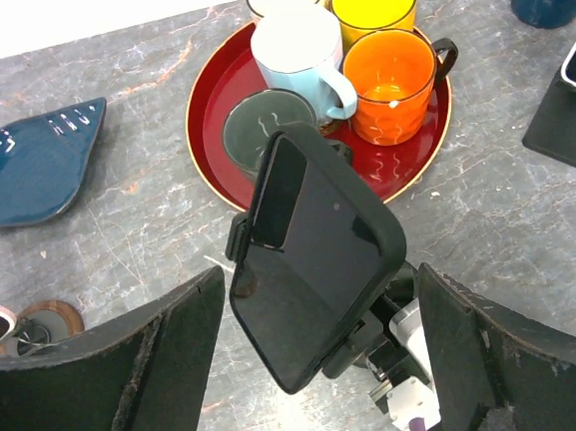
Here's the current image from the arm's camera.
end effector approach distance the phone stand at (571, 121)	268 mm
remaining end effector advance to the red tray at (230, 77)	387 mm
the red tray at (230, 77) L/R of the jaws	Left
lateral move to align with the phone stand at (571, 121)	263 mm right
